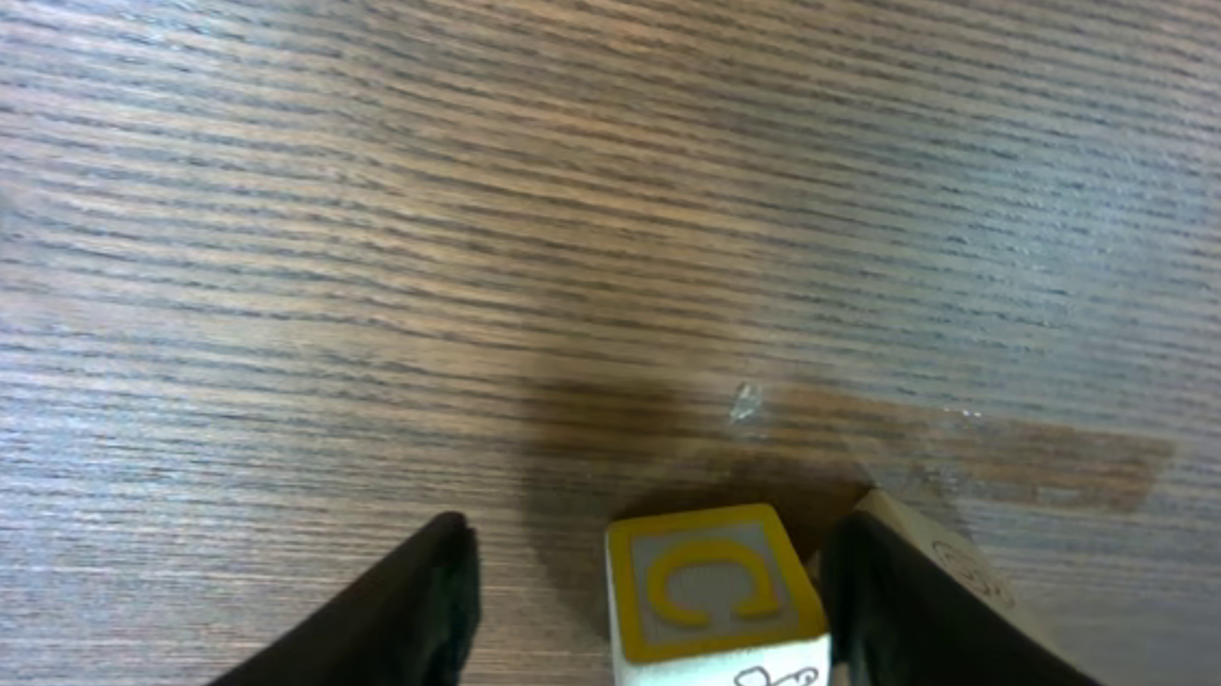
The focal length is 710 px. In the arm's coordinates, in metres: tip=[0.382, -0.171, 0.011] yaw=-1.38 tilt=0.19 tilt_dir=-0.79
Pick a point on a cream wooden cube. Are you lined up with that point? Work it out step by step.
Cream wooden cube: at (719, 626)
Spot straight below the gripper: (636, 458)
Offset right in the picture ≈ 0.008 m
Offset up in the picture ≈ -0.011 m
Picture right, in the arm's axes = (cos(yaw), sin(yaw)) = (cos(-1.38), sin(-1.38)) = (0.190, -0.982)
Picture up, in the arm's axes = (-sin(yaw), cos(yaw)) = (0.982, 0.190)
Move = offset right × picture right + offset up × picture up = 0.008 × (0.190, -0.982) + (-0.011) × (0.982, 0.190) = (-0.009, -0.010) m
New position = tip + move = (0.382, -0.171) + (-0.009, -0.010) = (0.373, -0.181) m
Distance to move = √((-0.009)² + (-0.010)²) = 0.013 m
Lined up (within 0.02 m)? 0.013 < 0.02, so yes
